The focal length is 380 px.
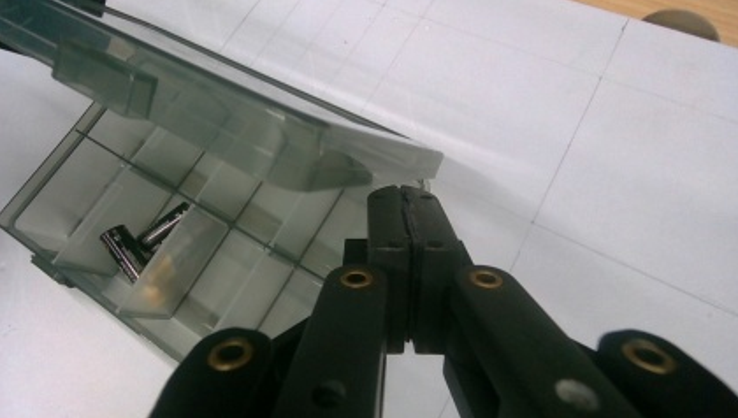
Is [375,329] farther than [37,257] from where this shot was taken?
No

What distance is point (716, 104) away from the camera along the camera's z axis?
21.5 cm

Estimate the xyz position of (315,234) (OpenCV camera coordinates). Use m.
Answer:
(-0.031, 0.015, 0.219)

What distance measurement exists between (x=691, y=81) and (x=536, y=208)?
4.76 inches

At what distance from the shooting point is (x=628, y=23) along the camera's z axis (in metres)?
0.238

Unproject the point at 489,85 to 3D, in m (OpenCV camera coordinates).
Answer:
(0.075, -0.077, 0.237)

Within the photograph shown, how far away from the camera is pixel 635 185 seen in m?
0.207

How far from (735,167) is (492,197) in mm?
127

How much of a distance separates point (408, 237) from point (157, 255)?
0.148m

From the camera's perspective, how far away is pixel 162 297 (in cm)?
20.1

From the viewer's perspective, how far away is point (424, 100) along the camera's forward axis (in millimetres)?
239

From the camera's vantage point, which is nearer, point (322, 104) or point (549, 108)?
point (549, 108)

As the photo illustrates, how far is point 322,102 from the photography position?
0.248 metres

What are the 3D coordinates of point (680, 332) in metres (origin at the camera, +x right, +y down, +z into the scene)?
(0.150, 0.059, 0.182)

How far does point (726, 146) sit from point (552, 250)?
11.2cm

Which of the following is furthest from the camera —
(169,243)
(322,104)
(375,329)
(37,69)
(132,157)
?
(37,69)

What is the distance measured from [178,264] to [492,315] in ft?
0.599

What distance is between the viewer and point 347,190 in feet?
0.738

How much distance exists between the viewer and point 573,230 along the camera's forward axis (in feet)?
0.667

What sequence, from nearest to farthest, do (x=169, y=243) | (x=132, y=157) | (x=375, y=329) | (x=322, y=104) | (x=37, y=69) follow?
(x=375, y=329)
(x=169, y=243)
(x=132, y=157)
(x=322, y=104)
(x=37, y=69)

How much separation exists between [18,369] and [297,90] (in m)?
0.232

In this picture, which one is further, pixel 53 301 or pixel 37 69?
pixel 37 69

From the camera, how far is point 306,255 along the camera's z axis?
0.216 metres
